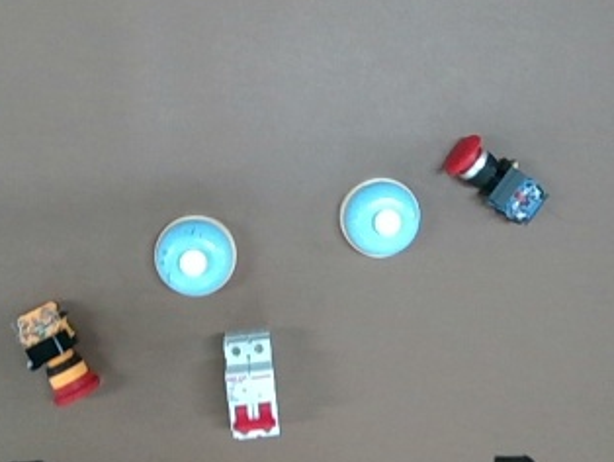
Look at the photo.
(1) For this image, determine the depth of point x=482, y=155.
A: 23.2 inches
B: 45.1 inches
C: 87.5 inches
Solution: A
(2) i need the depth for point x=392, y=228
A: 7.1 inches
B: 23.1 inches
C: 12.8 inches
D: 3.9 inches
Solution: B
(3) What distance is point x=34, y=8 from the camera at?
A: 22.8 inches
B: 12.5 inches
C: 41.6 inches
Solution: A
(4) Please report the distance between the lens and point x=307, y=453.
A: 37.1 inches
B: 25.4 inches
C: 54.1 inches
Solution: B
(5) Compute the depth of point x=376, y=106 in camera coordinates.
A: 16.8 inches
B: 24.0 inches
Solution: B
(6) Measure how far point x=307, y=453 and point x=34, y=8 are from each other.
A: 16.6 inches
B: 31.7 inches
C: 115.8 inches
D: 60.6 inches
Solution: A
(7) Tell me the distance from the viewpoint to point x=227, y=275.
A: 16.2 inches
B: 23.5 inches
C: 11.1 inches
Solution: B
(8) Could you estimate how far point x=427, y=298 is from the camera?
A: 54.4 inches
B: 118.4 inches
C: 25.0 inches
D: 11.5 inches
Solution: C
